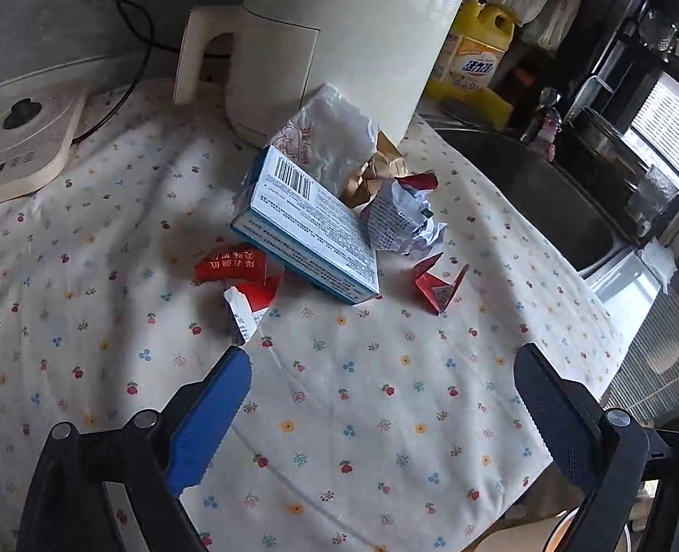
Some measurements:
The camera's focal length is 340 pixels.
The flowered cloth near (358, 399) — depth in cm? Format: JSON

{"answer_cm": 19.7}

Can you measure point (567, 71) to the crumpled paper ball near (403, 223) in cm? Format: JSON

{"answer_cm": 65.6}

is the white cylindrical appliance near (347, 9) further away than 30 cm from cam
Format: JSON

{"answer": false}

Estimate the real-world distance between the flowered cloth near (358, 399) and the blue-and-white box near (307, 226). Measure in cm. Format: JSON

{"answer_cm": 10.8}

Judging by depth only, is point (262, 91) nearer to the viewer than the blue-and-white box near (307, 226)? Format: JSON

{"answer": false}

Find the depth of the red folded scrap near (439, 287). Measure in cm. Format: JSON

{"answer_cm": 26.5}

